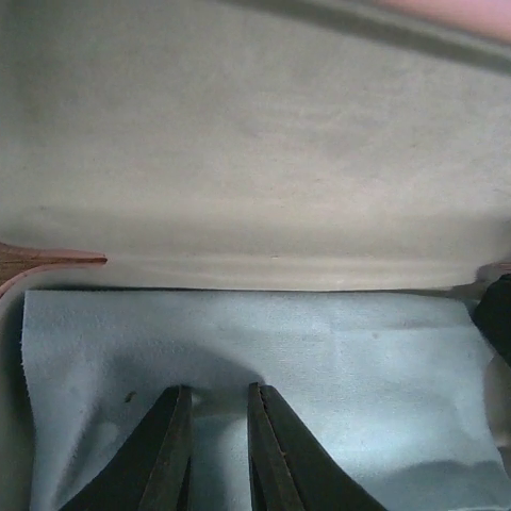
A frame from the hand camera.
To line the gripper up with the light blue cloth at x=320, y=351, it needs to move 2.5 centimeters right.
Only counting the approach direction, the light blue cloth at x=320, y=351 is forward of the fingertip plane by 1.4 centimeters.
